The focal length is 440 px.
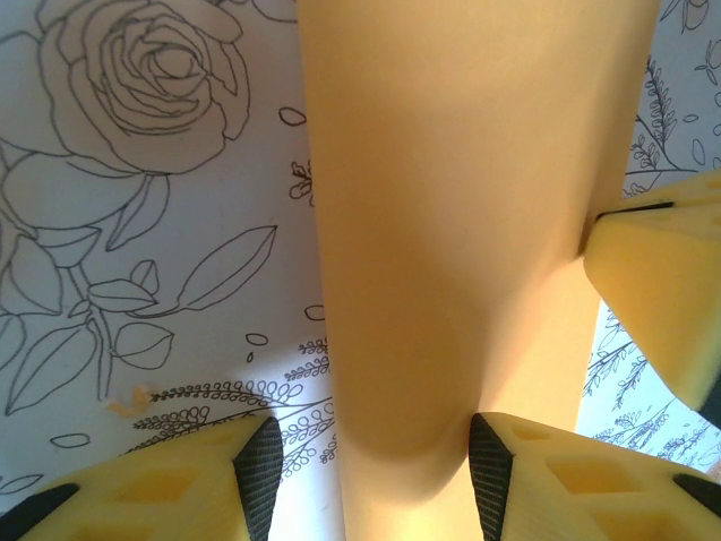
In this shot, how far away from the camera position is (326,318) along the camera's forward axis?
8.9 centimetres

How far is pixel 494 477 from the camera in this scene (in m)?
0.077

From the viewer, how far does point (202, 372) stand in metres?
0.081

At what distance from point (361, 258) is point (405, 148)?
0.022m

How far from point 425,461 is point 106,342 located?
0.258ft

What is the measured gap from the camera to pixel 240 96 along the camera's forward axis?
0.218ft

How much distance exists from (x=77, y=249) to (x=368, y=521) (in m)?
0.096

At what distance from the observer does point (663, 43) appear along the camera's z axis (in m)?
0.102

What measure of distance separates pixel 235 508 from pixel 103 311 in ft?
0.121

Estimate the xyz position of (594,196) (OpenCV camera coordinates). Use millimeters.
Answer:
(57, -18, 106)

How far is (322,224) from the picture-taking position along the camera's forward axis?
80 millimetres

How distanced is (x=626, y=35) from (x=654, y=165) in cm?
4.0

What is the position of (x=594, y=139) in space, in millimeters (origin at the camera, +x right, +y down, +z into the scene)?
(53, -30, 99)

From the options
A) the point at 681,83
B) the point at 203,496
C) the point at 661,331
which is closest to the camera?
the point at 203,496

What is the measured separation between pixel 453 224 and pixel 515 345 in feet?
0.144

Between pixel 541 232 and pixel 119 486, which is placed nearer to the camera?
pixel 119 486

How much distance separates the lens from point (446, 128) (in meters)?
0.079

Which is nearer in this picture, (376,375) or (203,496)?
(203,496)

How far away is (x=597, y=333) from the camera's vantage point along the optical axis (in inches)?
5.35

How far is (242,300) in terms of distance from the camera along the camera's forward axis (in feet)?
0.260

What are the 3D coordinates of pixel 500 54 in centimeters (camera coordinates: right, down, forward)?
(2.5, -3.9, 7.8)

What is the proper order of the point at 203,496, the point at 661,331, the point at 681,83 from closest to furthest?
the point at 203,496
the point at 661,331
the point at 681,83

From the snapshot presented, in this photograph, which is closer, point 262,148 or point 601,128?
point 262,148
